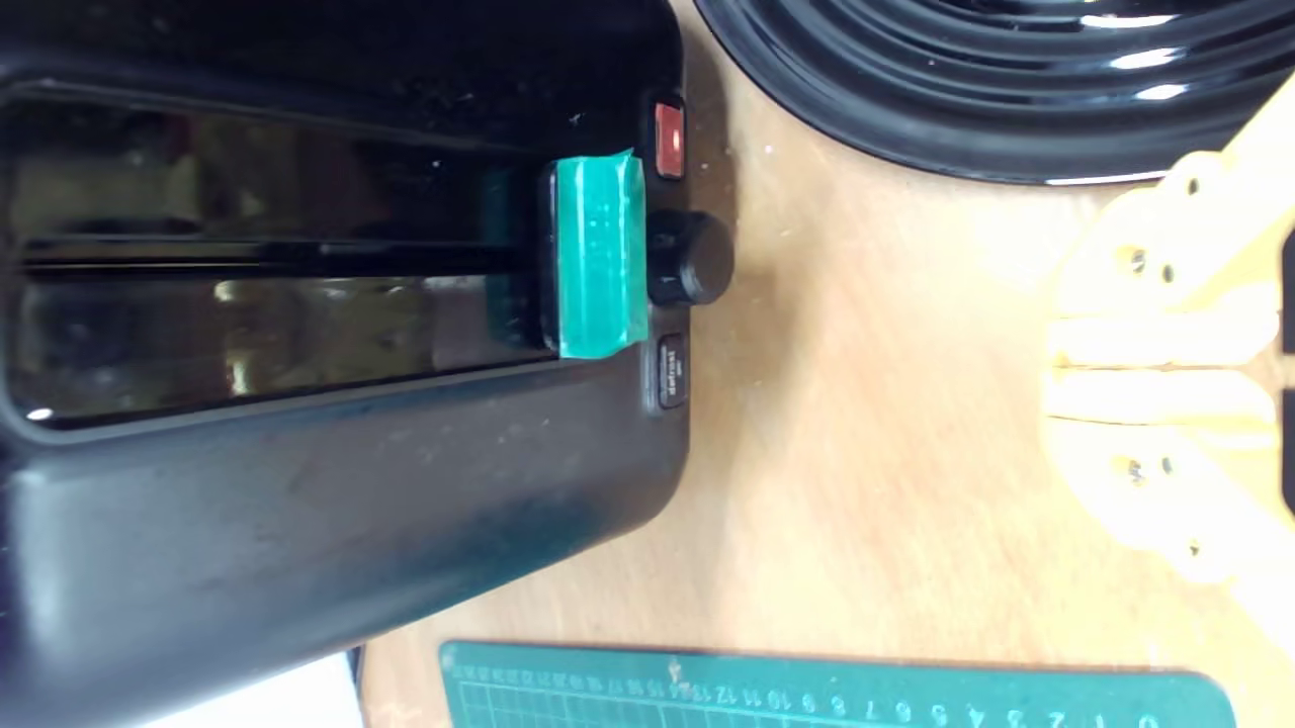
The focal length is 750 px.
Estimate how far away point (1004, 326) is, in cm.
27.7
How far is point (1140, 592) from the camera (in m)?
0.262
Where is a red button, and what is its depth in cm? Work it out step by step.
Position in the image: (668, 114)
Endpoints: (669, 105), (669, 178)
Size in pixels = 178 - 105 = 73 px
True size: about 2.8 cm
Distance from the camera = focal length * true size / size in pixels = 750 * 2.8 / 73 = 28.8 cm
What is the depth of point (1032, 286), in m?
0.270
